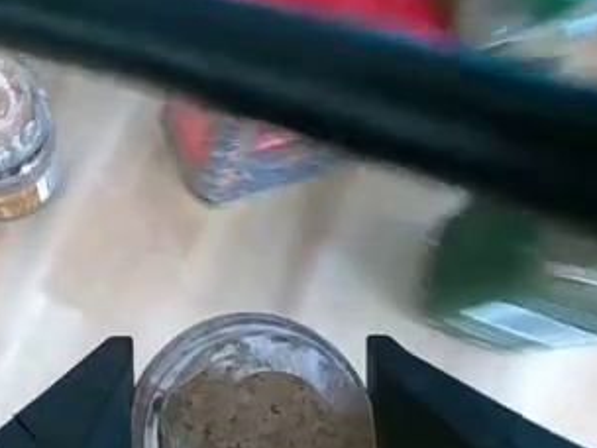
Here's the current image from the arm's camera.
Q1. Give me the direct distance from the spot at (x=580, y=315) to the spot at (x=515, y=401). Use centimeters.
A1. Approximately 7.5 cm.

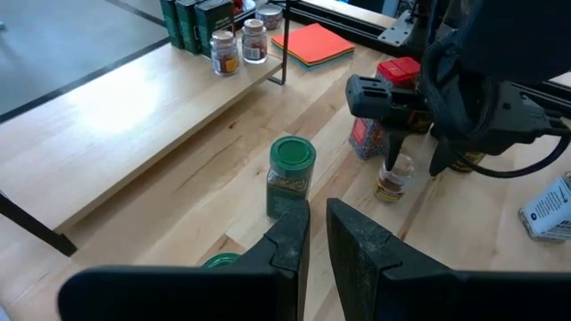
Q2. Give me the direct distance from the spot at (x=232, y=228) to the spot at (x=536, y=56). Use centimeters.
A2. Approximately 30.3 cm.

